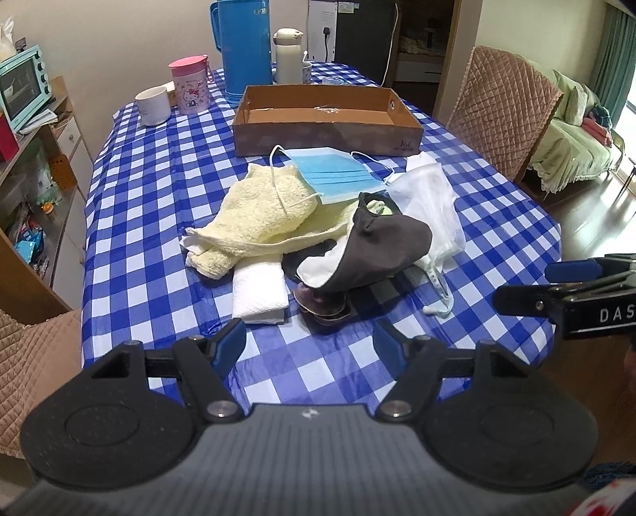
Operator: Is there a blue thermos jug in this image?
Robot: Yep
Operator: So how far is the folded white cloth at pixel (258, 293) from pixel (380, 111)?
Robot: About 22.1 inches
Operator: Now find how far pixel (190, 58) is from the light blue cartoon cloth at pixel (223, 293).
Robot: I can't tell, because I don't see any light blue cartoon cloth.
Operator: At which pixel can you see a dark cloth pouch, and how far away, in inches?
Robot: (381, 246), 11.3 inches
